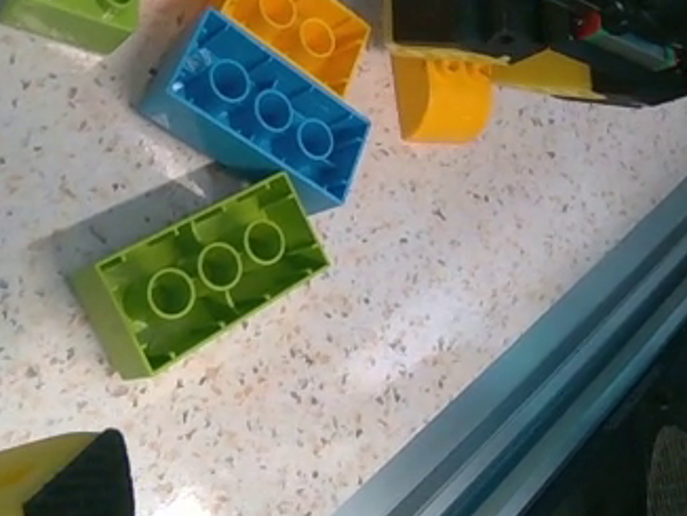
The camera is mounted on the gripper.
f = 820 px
How far is the green lego at (203, 274) in front of your fingers, counting only the gripper's forward direction? (in inches) Leave out the unit.
=> 4
how much do we shift the wrist sideways to center the fingers on the green lego at (203, 274)
(in inches)
=> 2 left
